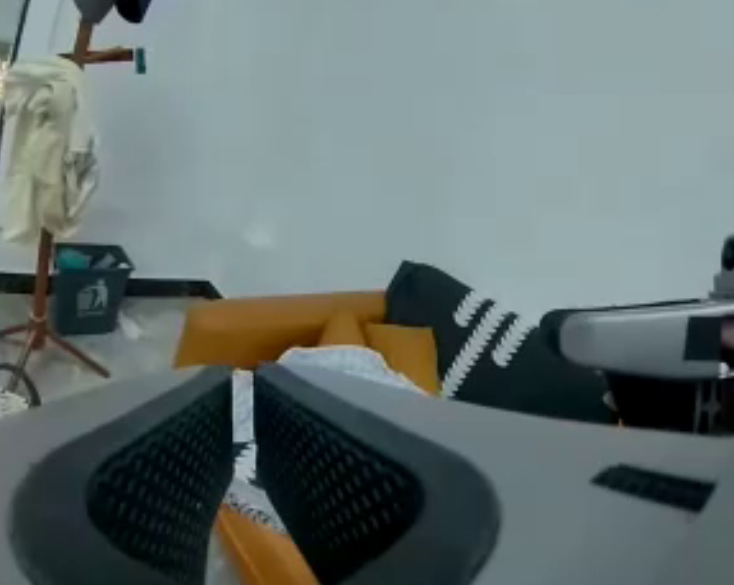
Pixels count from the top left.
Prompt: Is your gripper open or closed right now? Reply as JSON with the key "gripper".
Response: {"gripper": "open"}

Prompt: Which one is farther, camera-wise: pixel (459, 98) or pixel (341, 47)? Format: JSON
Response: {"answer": "pixel (341, 47)"}

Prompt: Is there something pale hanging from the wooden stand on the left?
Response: Yes, a cream-coloured cloth or garment.

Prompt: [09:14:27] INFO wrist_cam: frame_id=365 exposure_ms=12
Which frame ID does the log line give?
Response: 365

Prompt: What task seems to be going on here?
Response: Possibly tidying up the sofa area

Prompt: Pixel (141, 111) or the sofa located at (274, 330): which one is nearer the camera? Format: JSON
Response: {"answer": "sofa located at (274, 330)"}

